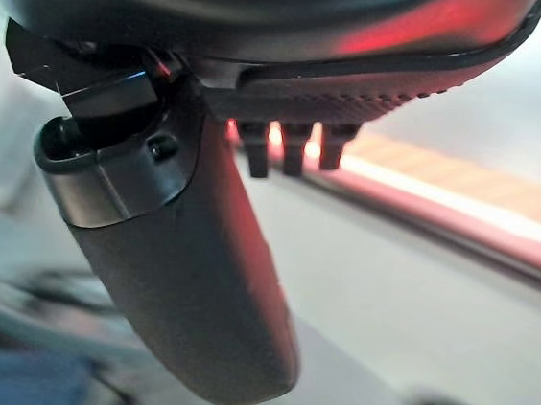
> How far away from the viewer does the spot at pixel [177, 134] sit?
Approx. 5.4 centimetres
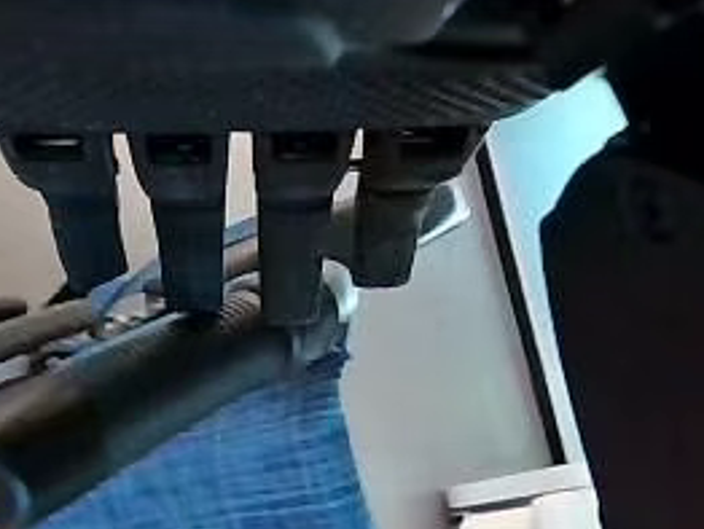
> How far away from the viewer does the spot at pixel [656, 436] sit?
Approx. 7.3 centimetres
